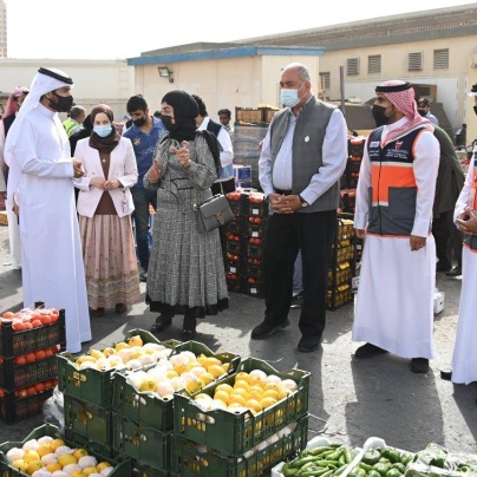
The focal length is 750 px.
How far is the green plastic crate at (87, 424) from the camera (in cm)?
442.6
